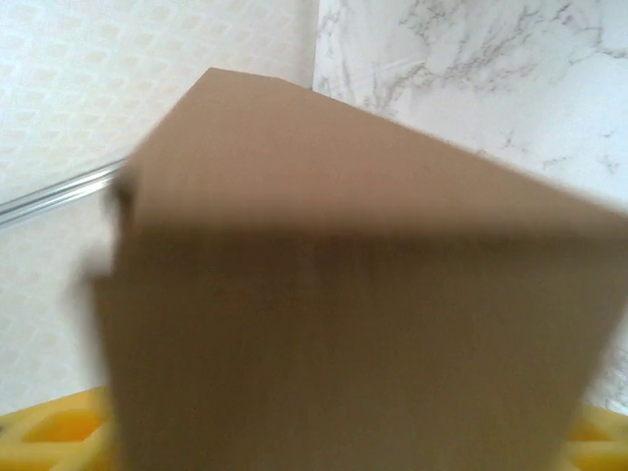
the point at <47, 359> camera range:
727 mm.
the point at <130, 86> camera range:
617 mm.
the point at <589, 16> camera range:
219 mm.
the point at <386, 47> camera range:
450 mm.
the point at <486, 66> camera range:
311 mm.
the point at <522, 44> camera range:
269 mm.
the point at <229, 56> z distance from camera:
651 mm.
